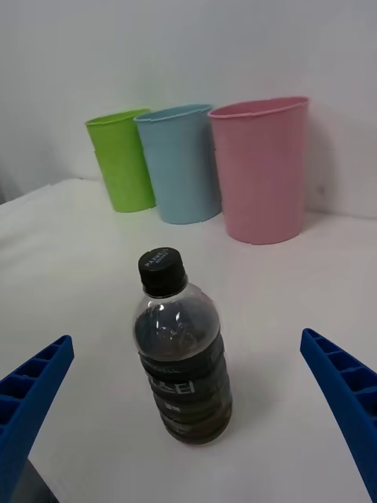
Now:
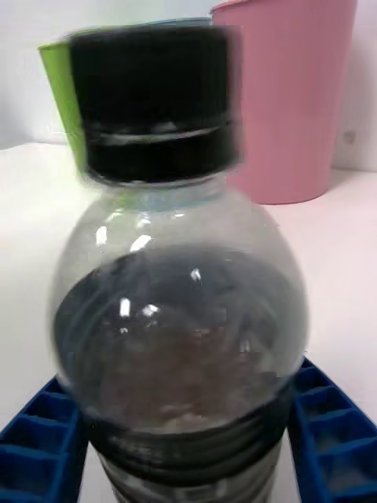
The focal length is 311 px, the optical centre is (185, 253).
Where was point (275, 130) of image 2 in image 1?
[255, 194]
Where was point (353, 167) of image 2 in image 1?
[325, 210]
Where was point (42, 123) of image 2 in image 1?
[82, 162]
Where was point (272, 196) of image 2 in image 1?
[257, 238]
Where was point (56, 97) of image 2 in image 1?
[98, 155]
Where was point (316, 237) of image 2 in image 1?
[281, 271]
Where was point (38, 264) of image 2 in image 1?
[91, 287]
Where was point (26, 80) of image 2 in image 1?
[70, 129]
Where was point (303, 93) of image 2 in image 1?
[273, 171]
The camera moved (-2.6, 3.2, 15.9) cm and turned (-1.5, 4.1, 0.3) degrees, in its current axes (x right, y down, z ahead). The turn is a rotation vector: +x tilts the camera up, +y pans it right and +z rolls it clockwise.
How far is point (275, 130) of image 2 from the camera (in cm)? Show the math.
In image 1: (255, 194)
Lens distortion: small
Corrected for the turn = (255, 194) rotated by (1.5, -4.1, -0.3) degrees = (232, 186)
Disparity in y = 186 - 130 = 56 px
Pixels from centre = 186 - 253 = -67 px
Depth = (focal length × move down - pixels from centre × move ahead) / disparity = (311 × 3.2 - (-67) × 15.9) / 56 = (995.2 - (-1065.3)) / 56 = 2060.5 / 56 = 36.8 cm
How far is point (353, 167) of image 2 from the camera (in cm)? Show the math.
In image 1: (325, 210)
Lens distortion: small
Corrected for the turn = (325, 210) rotated by (1.5, -4.1, -0.3) degrees = (299, 202)
Disparity in x = 299 - 353 = -54 px
Pixels from centre = 299 - 185 = 114 px
Depth = (focal length × move right - pixels from centre × move ahead) / disparity = (311 × (-2.6) - 114 × 15.9) / (-54) = (-808.6 - 1812.6) / (-54) = -2621.2 / (-54) = 48.5 cm
